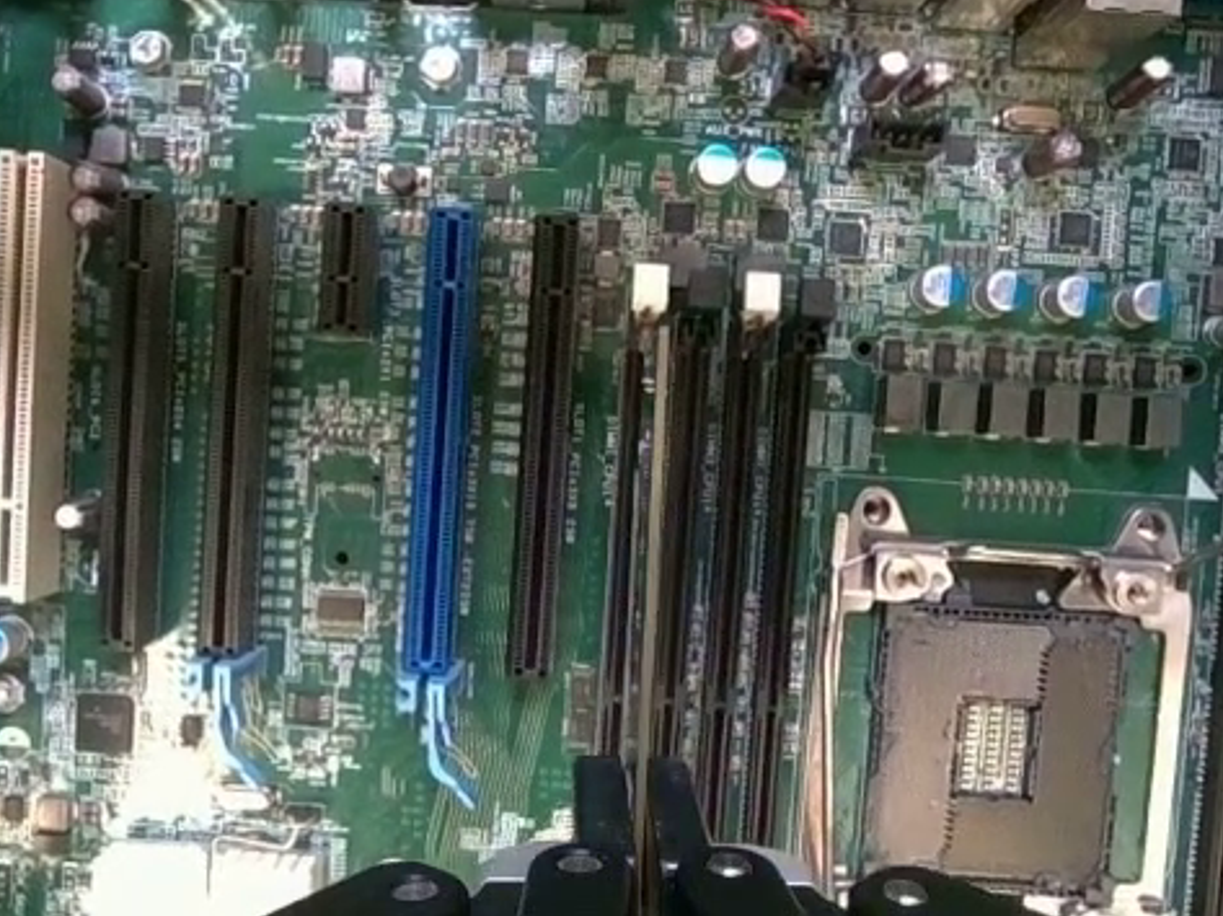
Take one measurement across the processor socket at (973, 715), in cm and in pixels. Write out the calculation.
True span ~ 7.7 cm
Edge pixels: (814, 705), (1185, 730)
Span in the image = sqrt((1185 - 814)**2 + (730 - 705)**2) = 372 px
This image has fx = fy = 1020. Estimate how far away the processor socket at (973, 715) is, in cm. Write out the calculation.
Depth = focal length * true span / span in the image = 1020 * 7.7 / 372 = 21.1 cm
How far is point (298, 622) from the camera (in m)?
0.209
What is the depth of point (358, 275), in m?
0.195
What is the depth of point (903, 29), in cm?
20.1
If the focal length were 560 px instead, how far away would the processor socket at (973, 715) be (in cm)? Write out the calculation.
Depth = focal length * true span / span in the image = 560 * 7.7 / 372 = 11.6 cm
